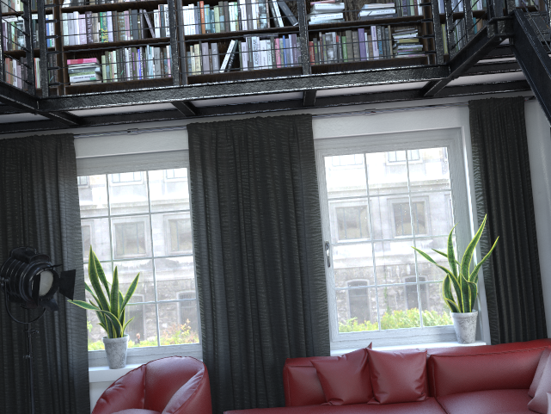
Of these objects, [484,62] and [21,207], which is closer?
[484,62]

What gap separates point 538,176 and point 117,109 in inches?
124

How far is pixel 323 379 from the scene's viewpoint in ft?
17.0

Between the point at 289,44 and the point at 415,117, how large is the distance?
1097 millimetres

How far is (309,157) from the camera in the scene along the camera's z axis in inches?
222

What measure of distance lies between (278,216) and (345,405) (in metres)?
1.42

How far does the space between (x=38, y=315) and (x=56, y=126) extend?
1410 mm

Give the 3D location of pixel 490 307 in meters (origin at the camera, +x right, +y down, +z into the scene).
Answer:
(1.56, 0.73, 5.62)

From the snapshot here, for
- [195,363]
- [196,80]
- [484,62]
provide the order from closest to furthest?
[484,62], [195,363], [196,80]

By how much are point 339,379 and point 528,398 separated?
119 centimetres

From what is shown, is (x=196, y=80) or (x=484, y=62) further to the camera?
(x=196, y=80)

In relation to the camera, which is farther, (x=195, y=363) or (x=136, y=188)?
(x=136, y=188)

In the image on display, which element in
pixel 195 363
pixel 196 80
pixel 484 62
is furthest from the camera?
pixel 196 80

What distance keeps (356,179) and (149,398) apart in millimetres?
2196

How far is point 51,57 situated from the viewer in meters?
5.52

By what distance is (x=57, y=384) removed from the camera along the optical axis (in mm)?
5652

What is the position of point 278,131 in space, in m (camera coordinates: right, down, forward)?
(0.02, -0.56, 5.64)

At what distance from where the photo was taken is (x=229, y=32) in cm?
547

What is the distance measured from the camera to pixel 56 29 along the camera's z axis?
554cm

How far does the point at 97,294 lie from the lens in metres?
5.64

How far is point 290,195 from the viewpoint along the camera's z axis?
5.60 metres

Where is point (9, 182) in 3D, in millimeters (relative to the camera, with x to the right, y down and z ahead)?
(-2000, -187, 5682)

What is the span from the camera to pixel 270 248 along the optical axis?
5633mm
